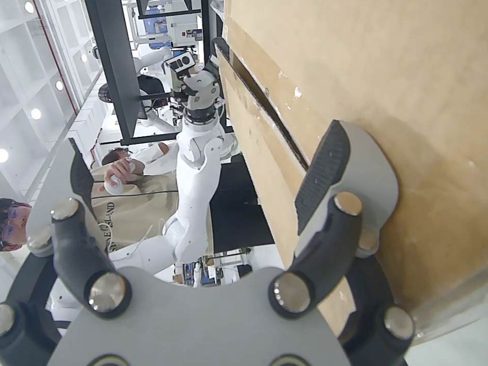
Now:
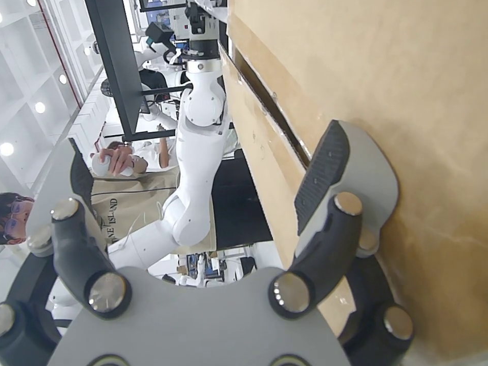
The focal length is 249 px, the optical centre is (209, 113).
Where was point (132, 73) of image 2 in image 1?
[130, 78]
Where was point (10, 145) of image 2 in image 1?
[5, 152]
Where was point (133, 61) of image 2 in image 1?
[131, 66]
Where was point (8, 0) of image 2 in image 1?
[6, 7]
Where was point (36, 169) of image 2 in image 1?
[30, 177]
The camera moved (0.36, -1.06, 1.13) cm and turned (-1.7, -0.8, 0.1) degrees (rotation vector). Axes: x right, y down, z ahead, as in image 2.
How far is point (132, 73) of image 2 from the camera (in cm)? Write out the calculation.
Same point in image 1: (130, 78)
Lens distortion: small
Corrected for the turn = (130, 78) rotated by (1.7, 0.8, -0.1) degrees = (133, 71)
Shift in y = 71 − 73 = -2 px, too small to triangulate
Estimated depth ≈ 90.6 cm
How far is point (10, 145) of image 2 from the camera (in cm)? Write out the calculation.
Same point in image 1: (5, 152)
Lens distortion: small
Corrected for the turn = (5, 152) rotated by (1.7, 0.8, -0.1) degrees = (12, 144)
Shift in x = 12 − 10 = 2 px, too small to triangulate
Estimated depth ≈ 360.7 cm
